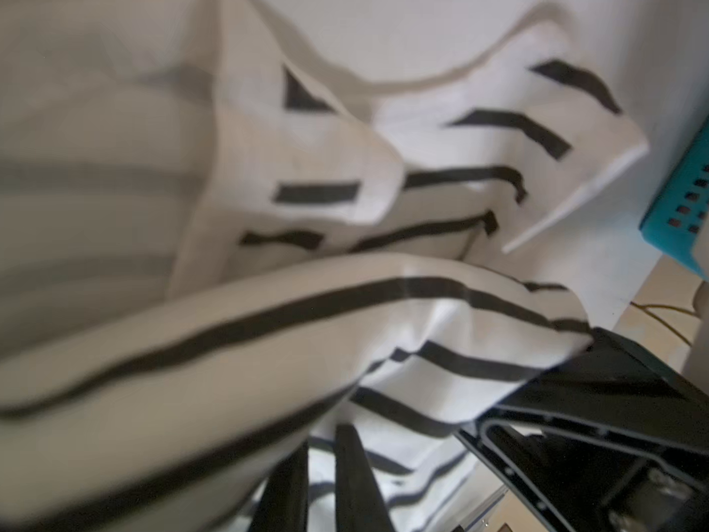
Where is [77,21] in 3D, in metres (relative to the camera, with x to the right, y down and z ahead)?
(-0.041, -0.034, 0.045)

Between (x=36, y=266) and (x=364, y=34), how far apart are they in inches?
3.12

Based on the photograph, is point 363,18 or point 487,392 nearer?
point 363,18

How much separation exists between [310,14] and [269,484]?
8.9 cm

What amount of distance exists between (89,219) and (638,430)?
0.16 metres

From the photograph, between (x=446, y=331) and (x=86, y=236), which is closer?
(x=86, y=236)

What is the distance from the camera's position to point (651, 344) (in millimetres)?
547

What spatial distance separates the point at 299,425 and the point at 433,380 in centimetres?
4.5

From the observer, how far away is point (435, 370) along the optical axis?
9.8 cm

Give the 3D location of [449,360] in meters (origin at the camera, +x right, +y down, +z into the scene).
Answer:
(0.026, 0.025, 0.098)

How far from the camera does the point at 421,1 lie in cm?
7.7

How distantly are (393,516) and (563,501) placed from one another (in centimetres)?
6.5

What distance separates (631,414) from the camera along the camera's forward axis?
0.12 meters

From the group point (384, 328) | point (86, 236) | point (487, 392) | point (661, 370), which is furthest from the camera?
point (661, 370)

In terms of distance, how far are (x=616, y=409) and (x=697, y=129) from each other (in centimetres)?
29.2

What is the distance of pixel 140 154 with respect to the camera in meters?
0.06

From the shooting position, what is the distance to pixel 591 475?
0.14 metres

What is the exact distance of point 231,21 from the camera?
55mm

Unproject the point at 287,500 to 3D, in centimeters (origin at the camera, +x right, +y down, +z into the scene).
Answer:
(-1.4, 4.3, 6.7)

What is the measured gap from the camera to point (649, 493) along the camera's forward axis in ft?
0.40

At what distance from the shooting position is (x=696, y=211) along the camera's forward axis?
29.2cm

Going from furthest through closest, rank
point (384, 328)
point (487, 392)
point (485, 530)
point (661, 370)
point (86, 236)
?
point (485, 530), point (661, 370), point (487, 392), point (384, 328), point (86, 236)

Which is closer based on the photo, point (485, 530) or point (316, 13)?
point (316, 13)
